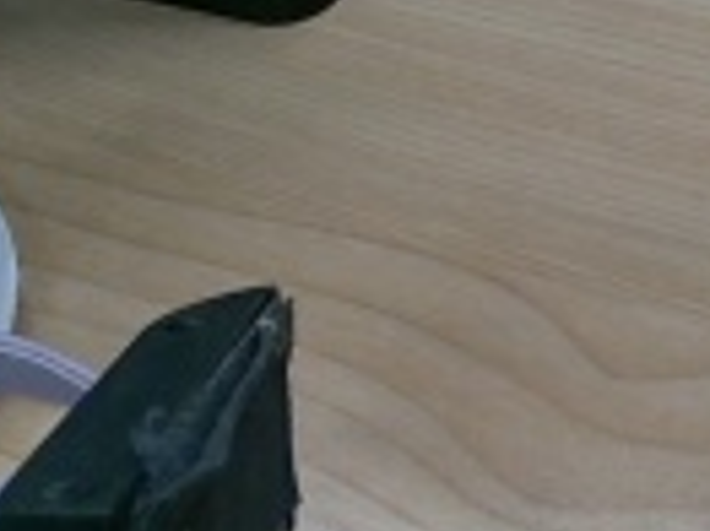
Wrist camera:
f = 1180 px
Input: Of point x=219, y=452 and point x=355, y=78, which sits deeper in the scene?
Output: Point x=355, y=78
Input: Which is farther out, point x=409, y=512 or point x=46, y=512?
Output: Point x=409, y=512
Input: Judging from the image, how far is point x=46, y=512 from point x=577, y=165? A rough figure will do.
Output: About 16 cm
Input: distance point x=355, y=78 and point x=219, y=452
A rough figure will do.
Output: About 17 cm
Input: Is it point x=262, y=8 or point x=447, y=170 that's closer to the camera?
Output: Point x=447, y=170
